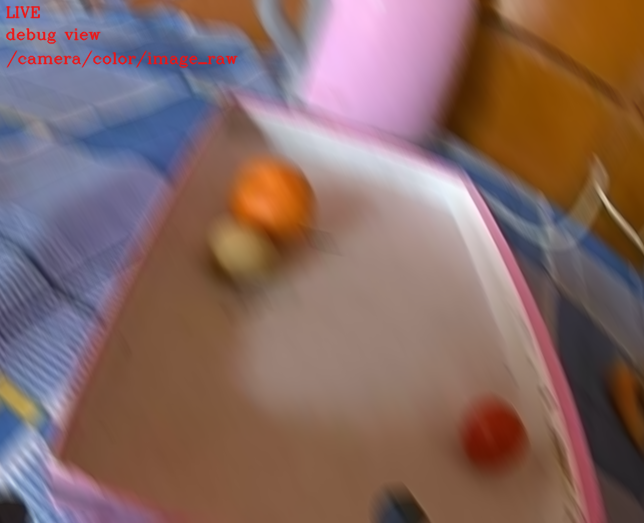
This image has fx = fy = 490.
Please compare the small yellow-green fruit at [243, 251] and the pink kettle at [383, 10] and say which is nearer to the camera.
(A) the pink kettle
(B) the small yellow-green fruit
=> (B)
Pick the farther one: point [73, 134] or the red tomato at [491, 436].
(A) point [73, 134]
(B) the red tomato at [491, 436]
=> (A)
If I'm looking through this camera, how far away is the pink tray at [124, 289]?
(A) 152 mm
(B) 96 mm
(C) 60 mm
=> (A)
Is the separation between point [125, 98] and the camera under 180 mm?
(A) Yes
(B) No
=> (B)
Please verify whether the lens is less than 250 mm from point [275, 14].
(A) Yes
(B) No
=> (B)
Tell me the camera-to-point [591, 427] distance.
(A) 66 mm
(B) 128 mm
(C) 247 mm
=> (C)
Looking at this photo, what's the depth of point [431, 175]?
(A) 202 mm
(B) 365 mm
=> (B)
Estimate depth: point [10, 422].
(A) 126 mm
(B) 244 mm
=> (A)
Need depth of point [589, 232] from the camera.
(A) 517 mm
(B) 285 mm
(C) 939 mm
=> (A)
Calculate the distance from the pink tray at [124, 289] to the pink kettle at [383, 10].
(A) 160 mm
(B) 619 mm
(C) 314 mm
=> (C)
